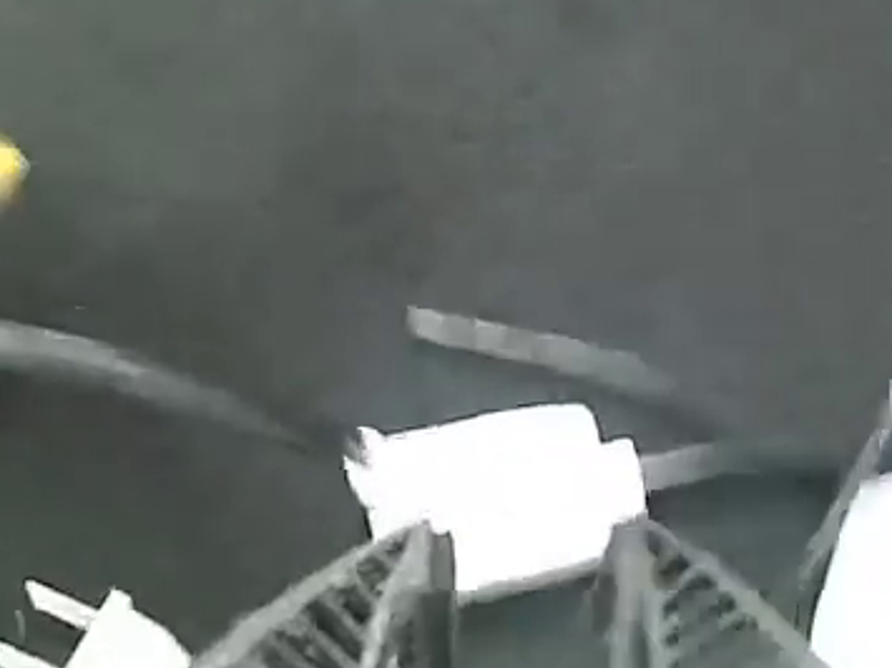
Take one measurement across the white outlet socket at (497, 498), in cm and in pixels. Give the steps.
Real span ≈ 3.7 cm
Endpoints: (486, 414), (509, 588)
Span in the image = sqrt((509 - 486)^2 + (588 - 414)^2) = 176 px
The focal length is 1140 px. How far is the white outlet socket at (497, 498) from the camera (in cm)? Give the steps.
Depth = focal length * real span / span in the image = 1140 * 3.7 / 176 = 24.0 cm
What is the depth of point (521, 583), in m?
0.233
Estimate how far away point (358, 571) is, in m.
0.119
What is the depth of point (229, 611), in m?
0.231
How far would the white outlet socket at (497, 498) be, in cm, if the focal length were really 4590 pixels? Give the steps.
Depth = focal length * real span / span in the image = 4590 * 3.7 / 176 = 96.5 cm
